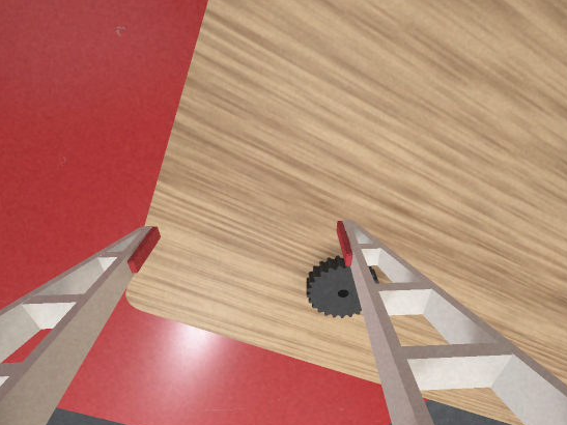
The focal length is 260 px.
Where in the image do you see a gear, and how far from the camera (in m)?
[330, 286], 0.179 m

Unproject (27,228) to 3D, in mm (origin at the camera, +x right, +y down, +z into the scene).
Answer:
(-163, 9, 179)

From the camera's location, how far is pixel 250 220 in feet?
0.547

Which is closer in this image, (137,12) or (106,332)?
(137,12)

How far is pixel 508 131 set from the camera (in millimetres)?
130

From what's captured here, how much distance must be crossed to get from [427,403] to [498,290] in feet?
7.522

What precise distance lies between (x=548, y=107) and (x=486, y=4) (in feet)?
0.202

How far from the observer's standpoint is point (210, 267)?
189 mm

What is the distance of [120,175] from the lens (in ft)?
0.510

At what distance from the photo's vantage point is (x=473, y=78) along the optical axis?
4.64 inches

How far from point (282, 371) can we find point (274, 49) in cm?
25.9

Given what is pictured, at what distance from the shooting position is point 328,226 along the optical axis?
0.166 meters

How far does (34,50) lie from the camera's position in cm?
12.4

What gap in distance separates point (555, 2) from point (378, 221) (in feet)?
0.410

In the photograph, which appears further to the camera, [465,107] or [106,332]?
[106,332]

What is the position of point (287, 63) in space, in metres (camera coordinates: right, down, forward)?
(0.002, -0.070, 0.120)

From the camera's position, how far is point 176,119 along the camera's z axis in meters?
0.136

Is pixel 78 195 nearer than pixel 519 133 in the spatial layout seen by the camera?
No
